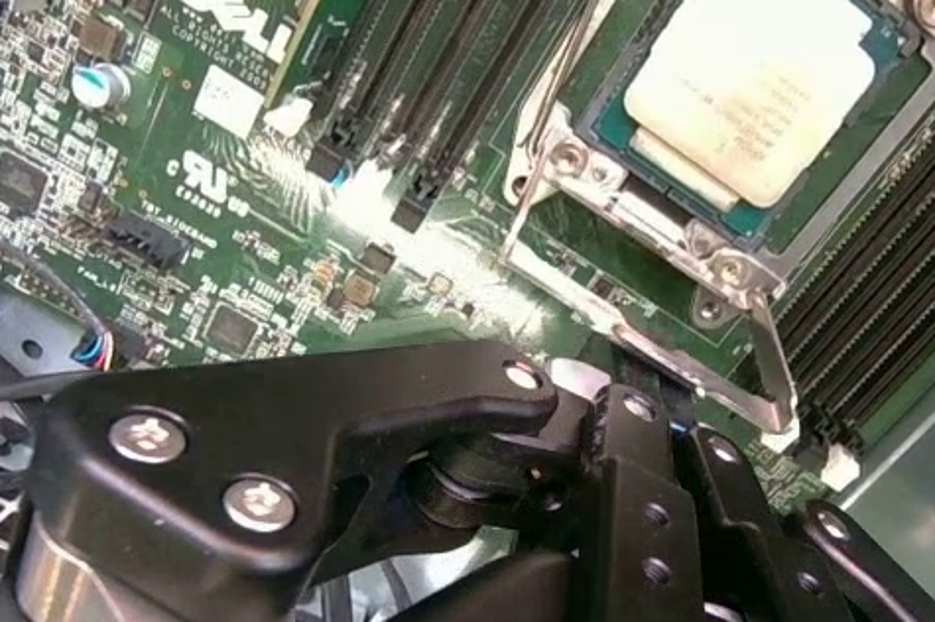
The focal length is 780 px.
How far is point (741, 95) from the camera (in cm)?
16.9
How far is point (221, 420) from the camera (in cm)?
7.6
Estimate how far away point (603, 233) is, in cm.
19.2
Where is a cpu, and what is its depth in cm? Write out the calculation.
Position in the image: (766, 65)
Edges: (676, 10), (835, 129)
Apparent span = sqrt((835 - 676)^2 + (129 - 10)^2) = 199 px
True span: about 4.3 cm
Distance = focal length * true span / apparent span = 780 * 4.3 / 199 = 16.9 cm
